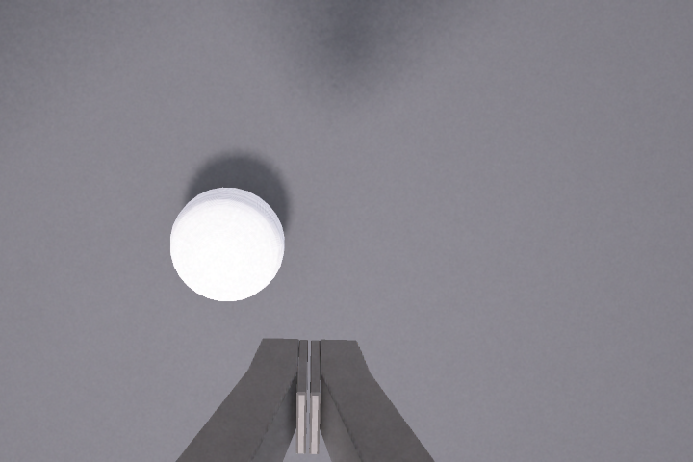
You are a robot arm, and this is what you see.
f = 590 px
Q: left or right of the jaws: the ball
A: left
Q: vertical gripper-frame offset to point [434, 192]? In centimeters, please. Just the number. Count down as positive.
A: -1.0
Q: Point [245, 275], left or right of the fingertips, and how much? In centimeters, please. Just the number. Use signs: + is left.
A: +3.0
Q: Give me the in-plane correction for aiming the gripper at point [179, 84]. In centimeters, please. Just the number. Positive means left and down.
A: (+6.8, -6.6)
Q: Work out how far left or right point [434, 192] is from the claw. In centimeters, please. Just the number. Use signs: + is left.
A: -6.5
